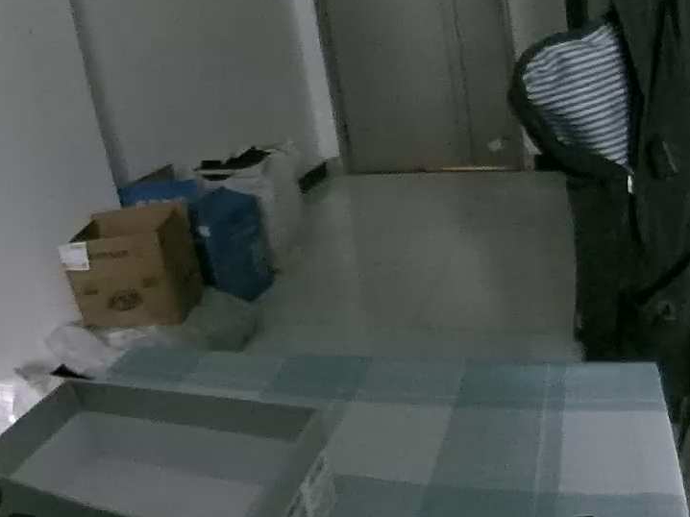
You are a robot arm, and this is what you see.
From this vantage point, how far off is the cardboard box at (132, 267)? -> Approx. 47.8 in.
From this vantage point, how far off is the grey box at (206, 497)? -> Approx. 13.3 in.
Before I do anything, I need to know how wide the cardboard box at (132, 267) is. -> Approx. 11.7 in.
